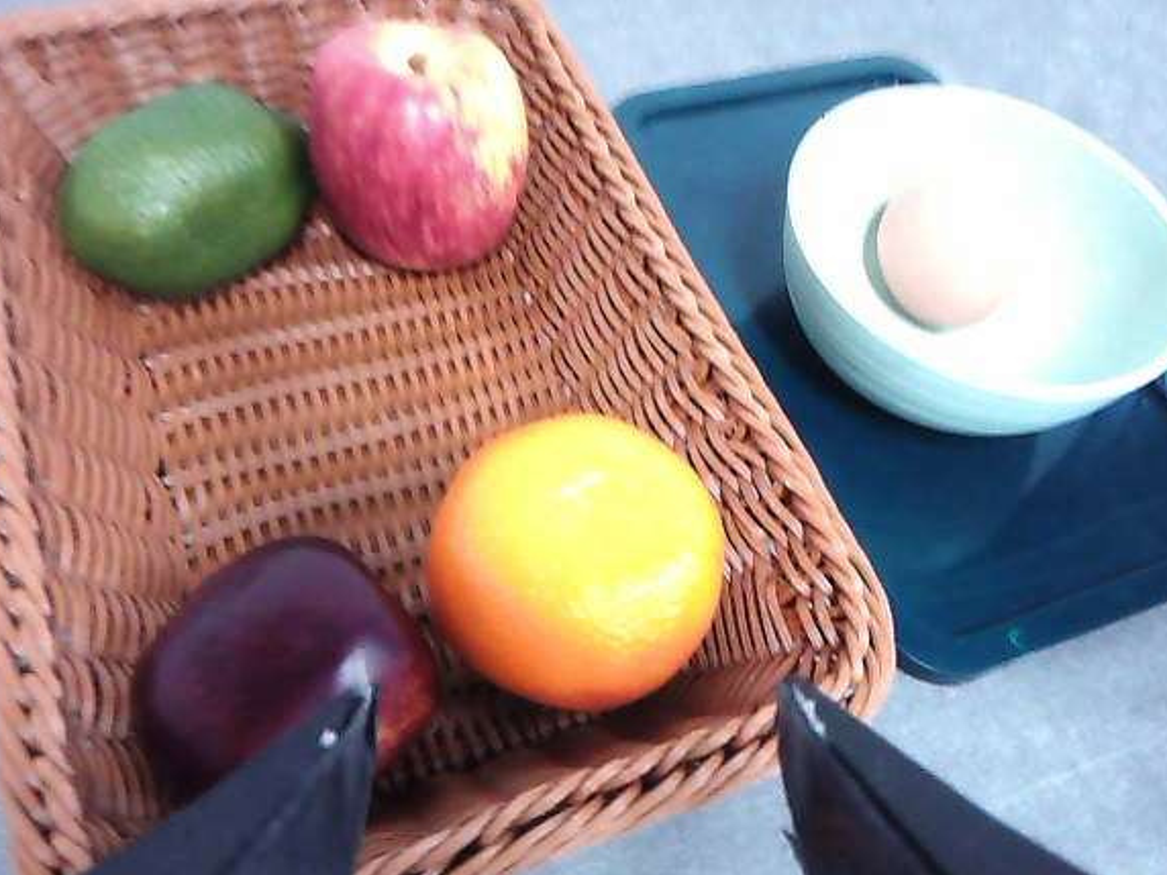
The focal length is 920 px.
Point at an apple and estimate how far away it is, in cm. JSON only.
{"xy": [419, 135], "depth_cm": 27.6}
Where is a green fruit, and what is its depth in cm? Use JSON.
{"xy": [182, 186], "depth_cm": 27.5}
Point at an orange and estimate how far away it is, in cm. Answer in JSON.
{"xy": [576, 561], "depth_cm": 21.6}
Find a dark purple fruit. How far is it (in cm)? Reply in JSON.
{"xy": [278, 653], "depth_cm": 19.8}
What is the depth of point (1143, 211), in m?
0.330
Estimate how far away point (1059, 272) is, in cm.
35.2
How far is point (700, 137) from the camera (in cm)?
40.1
